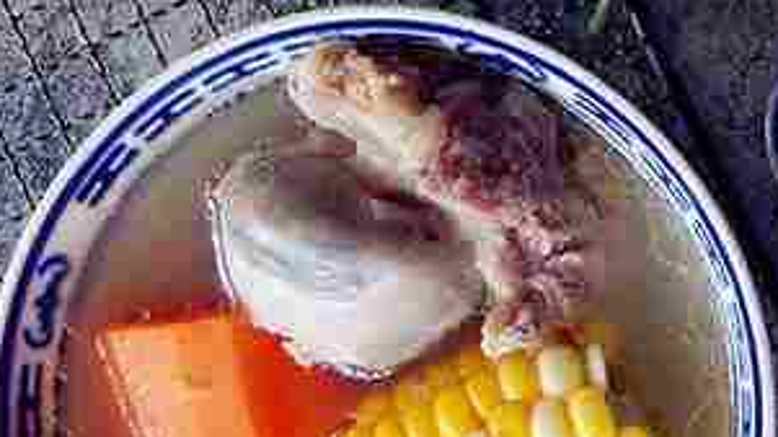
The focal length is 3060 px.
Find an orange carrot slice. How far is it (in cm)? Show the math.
Location: (218, 399)
Edge pixels: (107, 371), (337, 425)
Size in the image = √((337 - 107)² + (425 - 371)²) = 236 px
Actual size ≈ 4.3 cm
Depth = focal length · actual size / size in the image = 3060 · 4.3 / 236 = 55.8 cm
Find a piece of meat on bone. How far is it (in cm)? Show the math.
Location: (471, 174)
Edge pixels: (332, 42), (598, 296)
Size in the image = √((598 - 332)² + (296 - 42)²) = 368 px
Actual size ≈ 6.6 cm
Depth = focal length · actual size / size in the image = 3060 · 6.6 / 368 = 54.9 cm
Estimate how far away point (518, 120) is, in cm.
54.8
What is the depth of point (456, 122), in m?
0.544
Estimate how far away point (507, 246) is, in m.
0.552
